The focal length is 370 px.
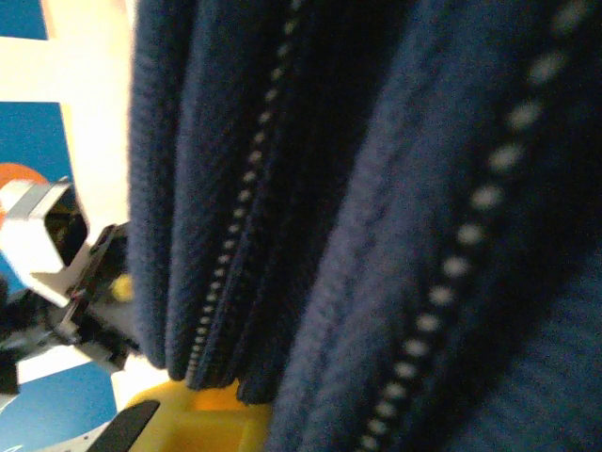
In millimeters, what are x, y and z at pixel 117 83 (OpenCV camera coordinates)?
(-367, -288, 739)

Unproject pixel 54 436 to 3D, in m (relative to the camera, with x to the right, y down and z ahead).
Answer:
(-0.524, 0.449, 0.783)

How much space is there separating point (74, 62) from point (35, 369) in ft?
2.015

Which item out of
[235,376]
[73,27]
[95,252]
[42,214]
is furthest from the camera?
[73,27]

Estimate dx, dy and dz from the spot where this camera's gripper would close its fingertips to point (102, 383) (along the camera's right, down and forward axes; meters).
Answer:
(-0.445, 0.321, 0.731)

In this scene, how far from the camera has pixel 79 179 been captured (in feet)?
2.396

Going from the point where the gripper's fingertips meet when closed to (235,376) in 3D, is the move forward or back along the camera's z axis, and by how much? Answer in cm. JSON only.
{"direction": "back", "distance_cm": 2.0}

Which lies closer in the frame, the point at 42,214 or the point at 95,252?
the point at 42,214

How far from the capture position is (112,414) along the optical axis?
84.6 centimetres

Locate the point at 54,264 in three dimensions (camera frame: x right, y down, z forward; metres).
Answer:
(-0.156, 0.024, 0.233)

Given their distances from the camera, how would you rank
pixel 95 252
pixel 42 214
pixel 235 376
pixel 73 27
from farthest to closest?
pixel 73 27 > pixel 95 252 > pixel 42 214 > pixel 235 376

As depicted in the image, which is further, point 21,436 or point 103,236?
point 21,436

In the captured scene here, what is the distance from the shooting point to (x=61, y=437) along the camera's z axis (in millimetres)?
792

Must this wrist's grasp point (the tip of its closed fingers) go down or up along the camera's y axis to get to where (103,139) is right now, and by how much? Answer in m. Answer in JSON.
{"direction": "up", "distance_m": 0.208}

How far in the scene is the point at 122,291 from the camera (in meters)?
0.234

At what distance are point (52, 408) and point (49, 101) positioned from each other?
2.049 ft

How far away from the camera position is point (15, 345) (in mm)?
276

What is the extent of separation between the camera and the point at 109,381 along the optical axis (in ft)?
2.730

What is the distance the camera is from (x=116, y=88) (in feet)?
2.426

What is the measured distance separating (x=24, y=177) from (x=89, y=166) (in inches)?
4.34

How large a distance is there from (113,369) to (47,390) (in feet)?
2.225

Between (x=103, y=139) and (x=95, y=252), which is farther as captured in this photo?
(x=103, y=139)

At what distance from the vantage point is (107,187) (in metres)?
0.761

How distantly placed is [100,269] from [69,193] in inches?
2.18

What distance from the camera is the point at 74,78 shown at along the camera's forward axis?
27.55 inches

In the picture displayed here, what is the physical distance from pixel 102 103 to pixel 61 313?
60.9 cm

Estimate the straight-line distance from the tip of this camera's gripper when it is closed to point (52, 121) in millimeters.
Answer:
793
